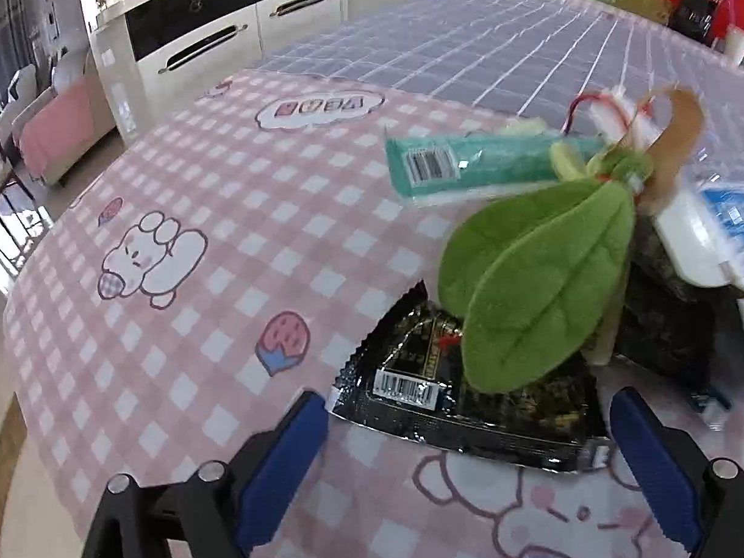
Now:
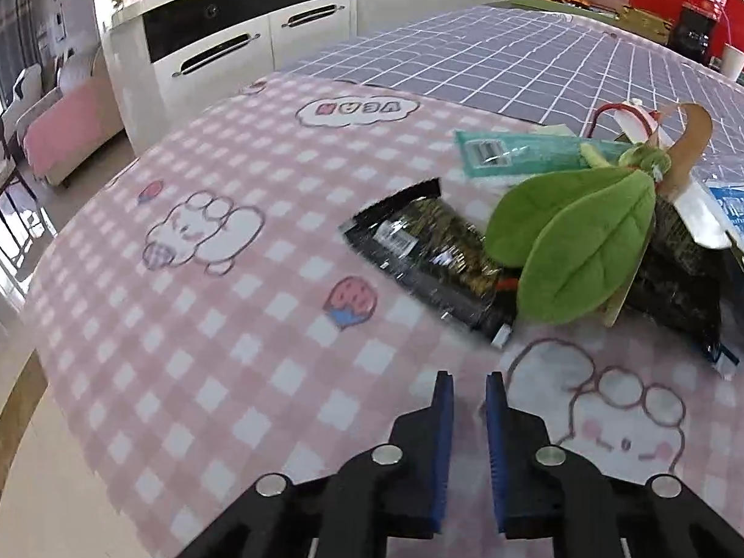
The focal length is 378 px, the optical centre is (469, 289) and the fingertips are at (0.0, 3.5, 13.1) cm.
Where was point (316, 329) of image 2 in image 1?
[247, 373]
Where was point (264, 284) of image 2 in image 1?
[202, 320]
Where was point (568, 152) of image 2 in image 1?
[537, 154]
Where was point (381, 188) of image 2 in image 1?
[329, 201]
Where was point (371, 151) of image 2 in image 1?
[325, 157]
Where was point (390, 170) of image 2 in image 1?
[342, 179]
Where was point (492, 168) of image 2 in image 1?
[435, 184]
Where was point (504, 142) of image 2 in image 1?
[452, 150]
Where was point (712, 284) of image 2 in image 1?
[705, 311]
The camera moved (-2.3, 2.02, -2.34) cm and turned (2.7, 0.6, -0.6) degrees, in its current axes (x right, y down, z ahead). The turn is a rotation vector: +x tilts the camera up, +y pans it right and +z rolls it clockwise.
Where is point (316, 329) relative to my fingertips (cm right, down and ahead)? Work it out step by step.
Same point in image 1: (247, 373)
Lens distortion: too large to triangulate
Depth ≈ 14.2 cm
Right of the camera ≈ -6.1 cm
Down from the camera ≈ 1.6 cm
Offset = (right, down, depth) - fingertips = (-6.1, 1.6, 14.2) - (0.0, 3.5, 13.1) = (-6.1, -1.9, 1.1) cm
Would the fingertips close on that exact spot? no
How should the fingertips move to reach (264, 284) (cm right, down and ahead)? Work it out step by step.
Same point in image 1: (202, 320)
Lens distortion: too large to triangulate
Depth ≈ 15.2 cm
Right of the camera ≈ -9.2 cm
Down from the camera ≈ -0.2 cm
Offset = (right, down, depth) - fingertips = (-9.2, -0.2, 15.2) - (0.0, 3.5, 13.1) = (-9.2, -3.7, 2.1) cm
Would the fingertips close on that exact spot? no
